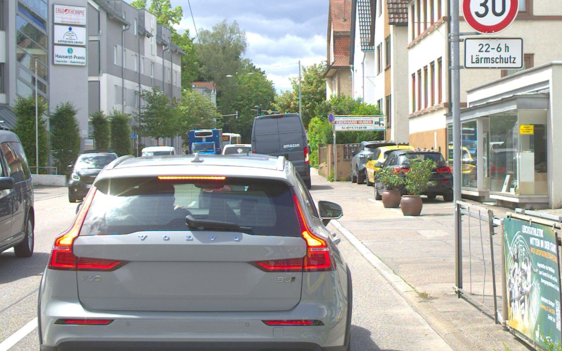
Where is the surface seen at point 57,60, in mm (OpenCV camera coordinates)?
(-11760, -6045, 65601)

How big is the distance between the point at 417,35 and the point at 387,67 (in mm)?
8334

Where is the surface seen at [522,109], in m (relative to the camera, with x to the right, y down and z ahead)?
(5.26, -1.43, 27.15)

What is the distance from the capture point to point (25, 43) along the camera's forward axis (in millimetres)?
64370

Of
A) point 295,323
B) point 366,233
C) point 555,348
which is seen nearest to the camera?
point 295,323

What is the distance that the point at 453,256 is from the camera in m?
17.4

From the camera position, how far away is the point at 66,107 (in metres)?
65.9

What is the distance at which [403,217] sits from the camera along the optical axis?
1065 inches

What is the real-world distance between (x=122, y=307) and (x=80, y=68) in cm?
6098

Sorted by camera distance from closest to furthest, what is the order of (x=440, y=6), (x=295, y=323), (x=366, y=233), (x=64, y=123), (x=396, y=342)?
(x=295, y=323) → (x=396, y=342) → (x=366, y=233) → (x=440, y=6) → (x=64, y=123)

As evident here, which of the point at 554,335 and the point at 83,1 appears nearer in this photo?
the point at 554,335

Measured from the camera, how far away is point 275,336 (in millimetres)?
6531

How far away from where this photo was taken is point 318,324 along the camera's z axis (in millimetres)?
6618

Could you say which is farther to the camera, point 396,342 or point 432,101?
point 432,101

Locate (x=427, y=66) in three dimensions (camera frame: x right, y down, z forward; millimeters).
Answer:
(5831, -4297, 49459)

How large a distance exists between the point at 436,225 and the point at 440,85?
21907 millimetres

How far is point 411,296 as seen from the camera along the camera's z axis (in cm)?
1304

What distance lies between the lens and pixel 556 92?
89.2 feet

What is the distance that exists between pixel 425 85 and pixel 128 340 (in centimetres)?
4487

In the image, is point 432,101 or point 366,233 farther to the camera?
point 432,101

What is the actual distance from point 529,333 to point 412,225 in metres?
15.5

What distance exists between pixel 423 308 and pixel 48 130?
4416 centimetres

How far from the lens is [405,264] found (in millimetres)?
16596
